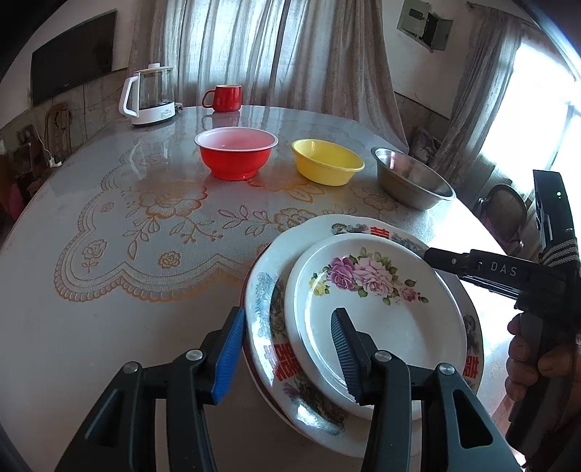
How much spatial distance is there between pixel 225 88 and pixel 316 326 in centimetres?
67.4

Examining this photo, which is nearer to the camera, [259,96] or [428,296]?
[428,296]

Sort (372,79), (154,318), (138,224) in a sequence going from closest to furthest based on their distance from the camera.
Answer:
(154,318) → (138,224) → (372,79)

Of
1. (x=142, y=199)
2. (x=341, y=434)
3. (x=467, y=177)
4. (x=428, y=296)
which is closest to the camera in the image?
(x=341, y=434)

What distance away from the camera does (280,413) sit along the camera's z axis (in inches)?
3.45

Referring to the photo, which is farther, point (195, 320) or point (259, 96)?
point (259, 96)

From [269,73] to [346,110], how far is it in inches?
26.84

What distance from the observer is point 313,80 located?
134.7 cm

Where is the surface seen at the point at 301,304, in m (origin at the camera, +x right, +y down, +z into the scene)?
(0.009, 0.034, 0.147)

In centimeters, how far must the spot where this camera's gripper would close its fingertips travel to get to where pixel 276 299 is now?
1.0

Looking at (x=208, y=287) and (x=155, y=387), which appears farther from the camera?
(x=208, y=287)

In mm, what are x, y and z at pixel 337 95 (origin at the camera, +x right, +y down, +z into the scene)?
(381, -1238, 1397)

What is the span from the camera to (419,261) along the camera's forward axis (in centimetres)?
18.2

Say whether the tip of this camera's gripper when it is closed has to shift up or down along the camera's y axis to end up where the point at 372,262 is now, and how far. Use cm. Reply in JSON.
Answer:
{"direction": "up", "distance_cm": 2.7}

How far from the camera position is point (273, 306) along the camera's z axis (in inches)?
5.05

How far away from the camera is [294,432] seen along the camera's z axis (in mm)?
108

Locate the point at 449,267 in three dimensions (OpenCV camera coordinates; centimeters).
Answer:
(14.0, 1.2, 15.8)

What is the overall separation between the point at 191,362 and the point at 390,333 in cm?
15.0

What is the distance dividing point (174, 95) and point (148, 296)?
1.806 m

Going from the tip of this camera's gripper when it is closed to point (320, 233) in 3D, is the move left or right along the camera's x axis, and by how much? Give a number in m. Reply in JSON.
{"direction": "right", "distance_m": 0.026}

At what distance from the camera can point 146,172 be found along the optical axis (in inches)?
10.81

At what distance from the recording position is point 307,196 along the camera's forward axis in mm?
289

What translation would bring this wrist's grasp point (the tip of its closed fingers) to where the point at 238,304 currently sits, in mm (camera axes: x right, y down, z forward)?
(-39, 5, 36)

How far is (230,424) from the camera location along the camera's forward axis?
10.6cm

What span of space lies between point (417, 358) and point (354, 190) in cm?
26.0

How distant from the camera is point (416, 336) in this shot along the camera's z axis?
15.7cm

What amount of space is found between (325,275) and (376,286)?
0.050 metres
